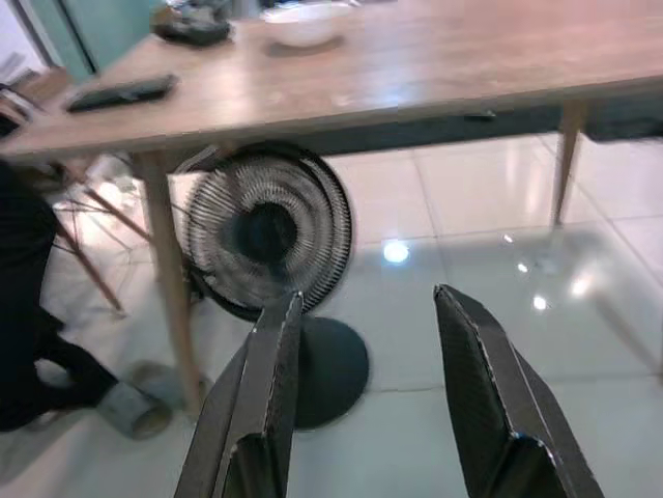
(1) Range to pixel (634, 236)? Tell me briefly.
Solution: Close to 126.5 centimeters.
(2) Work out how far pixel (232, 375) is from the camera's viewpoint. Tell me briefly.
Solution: That's 7.9 centimeters.
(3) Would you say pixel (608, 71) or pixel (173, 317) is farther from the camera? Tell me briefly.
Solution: Looks like pixel (173, 317).
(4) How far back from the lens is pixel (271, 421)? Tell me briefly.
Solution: Maybe 7.1 centimeters.
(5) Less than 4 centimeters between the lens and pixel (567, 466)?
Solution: no
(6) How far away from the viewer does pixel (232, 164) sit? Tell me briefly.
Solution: Maybe 72.7 centimeters.
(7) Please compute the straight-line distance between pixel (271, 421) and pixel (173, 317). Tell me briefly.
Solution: I get 80.8 centimeters.
